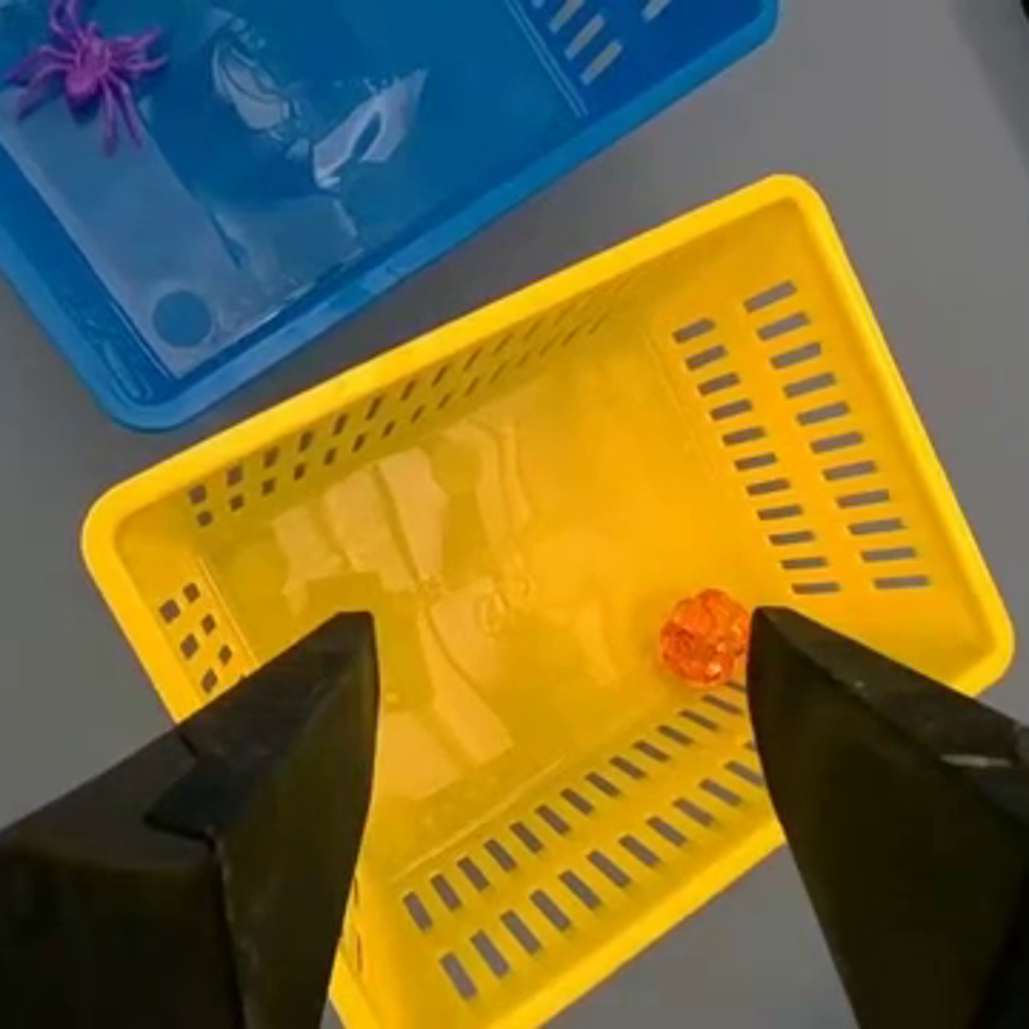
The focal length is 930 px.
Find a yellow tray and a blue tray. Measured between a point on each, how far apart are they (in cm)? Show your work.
Yellow tray: pixel (638, 441), depth: about 23.1 cm
Blue tray: pixel (358, 118), depth: about 21.4 cm
Gap in the image plane: about 10.0 cm
Depth gap = 23.1 - 21.4 = 1.7 cm
Distance = sqrt(gap in the image plane^2 + depth gap^2) = sqrt(10.0^2 + 1.7^2) = 10.1 cm
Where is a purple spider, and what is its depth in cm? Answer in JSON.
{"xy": [98, 61], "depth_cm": 19.6}
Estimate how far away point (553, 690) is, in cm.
22.2
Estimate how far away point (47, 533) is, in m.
0.192
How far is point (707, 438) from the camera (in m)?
0.234
